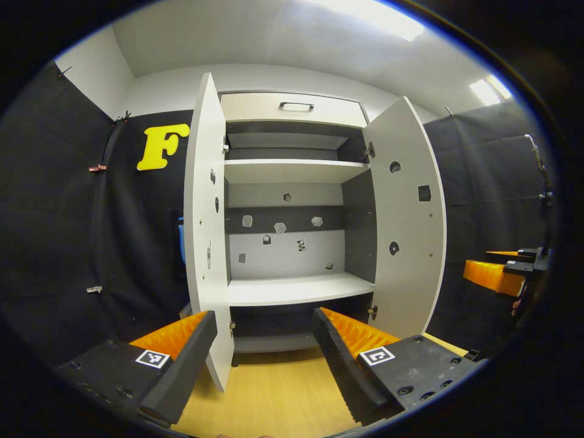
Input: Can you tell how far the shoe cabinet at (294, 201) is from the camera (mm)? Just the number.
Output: 737
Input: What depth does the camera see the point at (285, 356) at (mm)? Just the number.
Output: 524
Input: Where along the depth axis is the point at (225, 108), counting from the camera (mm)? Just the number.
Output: 456
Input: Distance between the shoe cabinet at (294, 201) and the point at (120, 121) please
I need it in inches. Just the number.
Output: 45.2
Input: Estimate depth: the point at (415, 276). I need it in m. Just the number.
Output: 0.373
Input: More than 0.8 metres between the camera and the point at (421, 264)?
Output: nope
